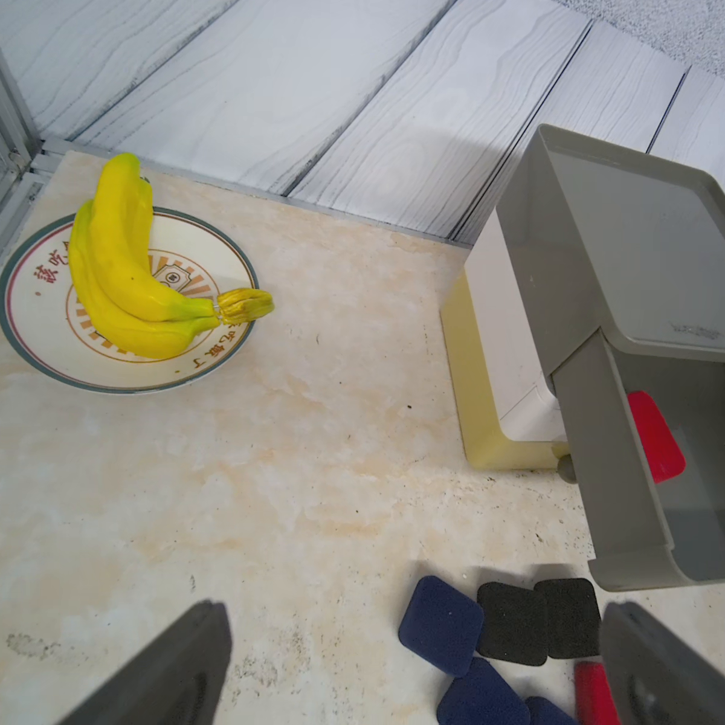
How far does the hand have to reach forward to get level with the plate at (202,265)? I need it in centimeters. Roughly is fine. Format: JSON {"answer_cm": 35}
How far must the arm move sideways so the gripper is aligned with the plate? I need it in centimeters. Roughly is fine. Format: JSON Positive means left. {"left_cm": 20}
